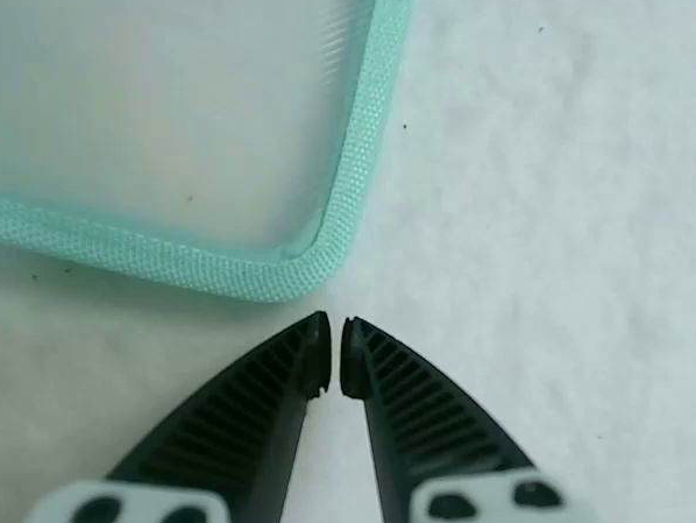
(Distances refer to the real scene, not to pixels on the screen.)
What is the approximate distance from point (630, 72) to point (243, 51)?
0.129 meters

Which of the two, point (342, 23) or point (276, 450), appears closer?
point (276, 450)

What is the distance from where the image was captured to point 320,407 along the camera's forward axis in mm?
161

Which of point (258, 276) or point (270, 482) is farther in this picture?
point (258, 276)

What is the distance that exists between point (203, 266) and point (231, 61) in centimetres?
6.7

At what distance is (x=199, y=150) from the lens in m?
0.163

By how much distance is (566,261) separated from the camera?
0.570 ft

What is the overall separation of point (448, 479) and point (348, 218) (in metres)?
0.089

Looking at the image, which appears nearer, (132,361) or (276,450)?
(276,450)

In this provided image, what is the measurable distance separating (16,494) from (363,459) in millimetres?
99

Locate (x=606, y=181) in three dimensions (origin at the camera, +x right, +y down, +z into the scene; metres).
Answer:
(0.087, -0.027, 0.175)

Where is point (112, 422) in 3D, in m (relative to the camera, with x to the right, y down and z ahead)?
(-0.068, 0.047, 0.155)

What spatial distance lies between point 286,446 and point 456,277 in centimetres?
8.5

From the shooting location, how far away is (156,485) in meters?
0.086

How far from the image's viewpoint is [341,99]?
0.549 ft

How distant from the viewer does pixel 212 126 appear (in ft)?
0.538

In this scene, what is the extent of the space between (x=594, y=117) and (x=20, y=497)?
21.2 cm

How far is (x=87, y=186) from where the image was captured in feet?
0.517

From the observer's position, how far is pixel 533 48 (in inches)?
6.91

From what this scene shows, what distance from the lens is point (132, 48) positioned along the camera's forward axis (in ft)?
0.530

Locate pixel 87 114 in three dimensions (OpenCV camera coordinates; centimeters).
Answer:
(-7.7, -4.3, 15.9)
